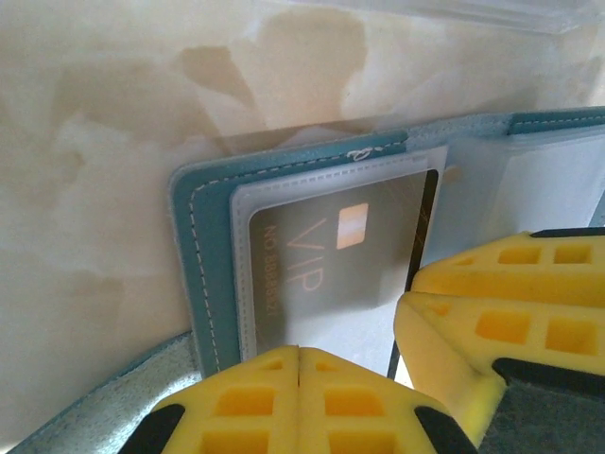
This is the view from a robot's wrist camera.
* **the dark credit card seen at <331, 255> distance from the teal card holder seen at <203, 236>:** 3.2cm.
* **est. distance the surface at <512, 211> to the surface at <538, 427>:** 6.2cm.
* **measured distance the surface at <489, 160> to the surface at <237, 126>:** 6.8cm.
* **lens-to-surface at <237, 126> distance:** 7.3cm.
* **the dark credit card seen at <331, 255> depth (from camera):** 9.1cm.
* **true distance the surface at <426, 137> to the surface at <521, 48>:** 4.4cm.
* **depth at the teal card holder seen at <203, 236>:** 7.5cm.
